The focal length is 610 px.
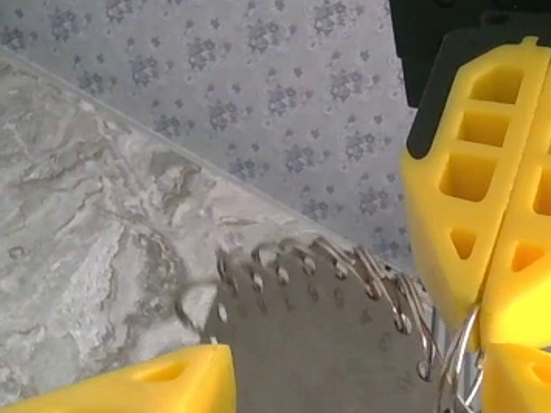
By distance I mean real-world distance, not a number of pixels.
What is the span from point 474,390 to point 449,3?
9.8 centimetres

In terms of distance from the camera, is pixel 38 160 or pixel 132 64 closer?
pixel 38 160

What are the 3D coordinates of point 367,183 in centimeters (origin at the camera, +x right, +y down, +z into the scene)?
(12.4, -3.0, 81.3)

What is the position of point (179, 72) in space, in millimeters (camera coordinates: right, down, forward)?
(-123, -174, 794)

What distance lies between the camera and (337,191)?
2.735ft

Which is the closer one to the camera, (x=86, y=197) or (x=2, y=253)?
(x=2, y=253)

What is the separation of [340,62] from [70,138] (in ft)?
1.060

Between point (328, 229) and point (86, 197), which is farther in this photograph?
point (328, 229)

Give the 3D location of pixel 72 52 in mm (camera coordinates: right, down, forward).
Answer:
(-266, -204, 819)

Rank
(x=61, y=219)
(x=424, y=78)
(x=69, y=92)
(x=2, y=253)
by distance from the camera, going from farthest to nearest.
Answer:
1. (x=69, y=92)
2. (x=61, y=219)
3. (x=2, y=253)
4. (x=424, y=78)

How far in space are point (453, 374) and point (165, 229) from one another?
594 millimetres

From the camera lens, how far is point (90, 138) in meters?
0.727

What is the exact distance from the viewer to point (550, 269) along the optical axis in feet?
0.343

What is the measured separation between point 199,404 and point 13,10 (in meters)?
0.843

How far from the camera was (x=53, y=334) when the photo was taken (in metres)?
0.556

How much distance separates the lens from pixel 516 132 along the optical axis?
0.119 m

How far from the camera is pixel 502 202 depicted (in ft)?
0.373

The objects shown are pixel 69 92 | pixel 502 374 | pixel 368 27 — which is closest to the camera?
pixel 502 374

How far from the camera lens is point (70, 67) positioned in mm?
835

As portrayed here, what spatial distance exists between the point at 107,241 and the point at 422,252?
1.822 feet

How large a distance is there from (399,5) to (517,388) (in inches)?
4.62

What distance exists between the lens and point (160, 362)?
0.289 ft

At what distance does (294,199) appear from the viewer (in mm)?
861
